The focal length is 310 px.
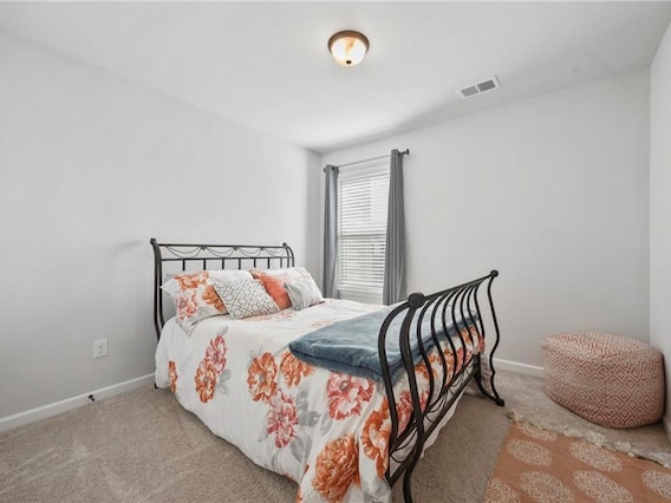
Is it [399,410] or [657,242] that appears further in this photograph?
[657,242]

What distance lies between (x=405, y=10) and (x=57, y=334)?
2976mm

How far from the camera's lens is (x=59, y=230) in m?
2.15

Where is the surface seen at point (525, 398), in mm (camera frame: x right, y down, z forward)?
(1388, 1073, 2198)

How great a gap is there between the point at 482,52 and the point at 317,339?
7.04 ft

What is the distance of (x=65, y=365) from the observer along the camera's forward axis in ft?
7.18

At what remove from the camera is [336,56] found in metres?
2.01

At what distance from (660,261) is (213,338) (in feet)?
9.45

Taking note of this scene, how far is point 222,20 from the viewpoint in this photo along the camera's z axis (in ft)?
6.05

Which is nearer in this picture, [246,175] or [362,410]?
[362,410]

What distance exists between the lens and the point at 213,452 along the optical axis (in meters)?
1.68

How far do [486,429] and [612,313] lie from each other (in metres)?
1.40

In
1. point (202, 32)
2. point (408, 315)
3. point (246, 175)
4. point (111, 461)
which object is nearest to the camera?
point (408, 315)

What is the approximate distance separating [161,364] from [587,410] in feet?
9.58

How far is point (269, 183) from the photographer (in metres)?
3.53

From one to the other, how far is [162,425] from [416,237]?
264 centimetres

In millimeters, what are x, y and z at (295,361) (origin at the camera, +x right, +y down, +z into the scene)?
(-180, 511, 1445)

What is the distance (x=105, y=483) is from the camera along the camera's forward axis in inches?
58.4

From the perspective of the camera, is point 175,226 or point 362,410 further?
point 175,226

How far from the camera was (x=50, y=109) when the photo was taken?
2.13 metres

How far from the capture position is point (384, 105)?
2799 millimetres

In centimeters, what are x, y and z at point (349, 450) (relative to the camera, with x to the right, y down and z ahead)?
(5, 69, 108)

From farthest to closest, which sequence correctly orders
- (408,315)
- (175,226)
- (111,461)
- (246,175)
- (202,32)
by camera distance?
(246,175) > (175,226) > (202,32) > (111,461) > (408,315)
